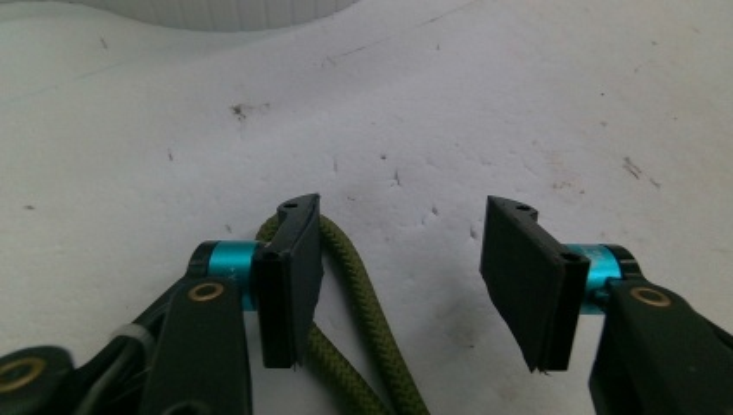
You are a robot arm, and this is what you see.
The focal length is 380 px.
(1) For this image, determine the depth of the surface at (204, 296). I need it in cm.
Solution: Its depth is about 6 centimeters.
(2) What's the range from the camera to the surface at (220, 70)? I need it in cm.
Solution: I'd say 14 centimeters.
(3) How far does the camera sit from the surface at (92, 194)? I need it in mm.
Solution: Looks like 110 millimeters.
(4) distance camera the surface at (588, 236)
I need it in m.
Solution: Somewhere near 0.13 meters.
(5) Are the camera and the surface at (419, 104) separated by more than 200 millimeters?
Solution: No
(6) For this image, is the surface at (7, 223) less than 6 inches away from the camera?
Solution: Yes
